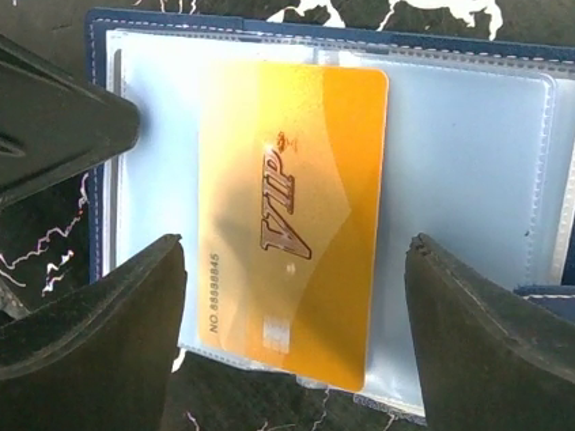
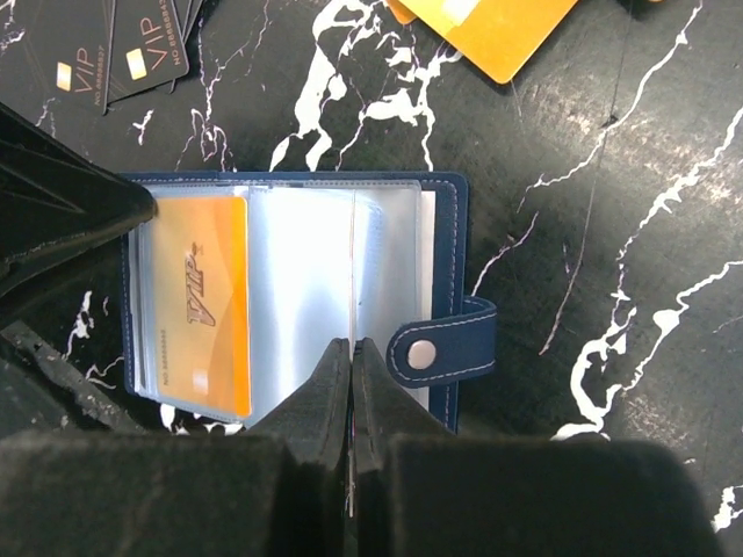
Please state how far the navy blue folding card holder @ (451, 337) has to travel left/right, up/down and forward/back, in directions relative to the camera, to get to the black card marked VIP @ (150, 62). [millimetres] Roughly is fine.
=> 117 mm to the left; 110 mm up; 39 mm forward
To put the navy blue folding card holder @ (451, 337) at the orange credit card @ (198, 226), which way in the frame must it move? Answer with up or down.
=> Up
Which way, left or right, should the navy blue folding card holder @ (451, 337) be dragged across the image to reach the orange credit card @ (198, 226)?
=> Left
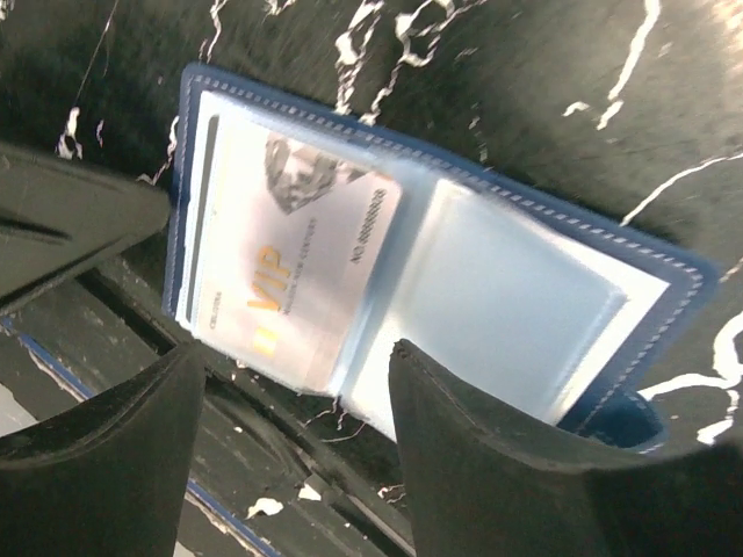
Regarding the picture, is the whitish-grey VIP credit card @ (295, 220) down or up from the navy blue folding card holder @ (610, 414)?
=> Up
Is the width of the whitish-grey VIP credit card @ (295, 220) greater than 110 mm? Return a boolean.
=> False
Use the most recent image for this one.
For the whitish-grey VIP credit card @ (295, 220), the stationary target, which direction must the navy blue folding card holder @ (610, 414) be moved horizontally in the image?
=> Left
